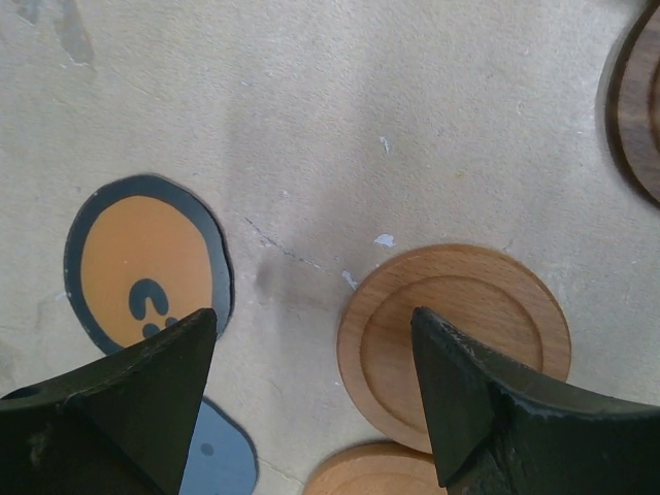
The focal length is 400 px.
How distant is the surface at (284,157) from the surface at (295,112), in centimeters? 2 centimeters
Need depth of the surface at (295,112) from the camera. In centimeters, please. 15 centimeters
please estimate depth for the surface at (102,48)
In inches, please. 6 inches
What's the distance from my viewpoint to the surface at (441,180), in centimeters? 15 centimeters
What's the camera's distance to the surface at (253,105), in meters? 0.16 meters
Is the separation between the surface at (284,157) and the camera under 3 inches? No
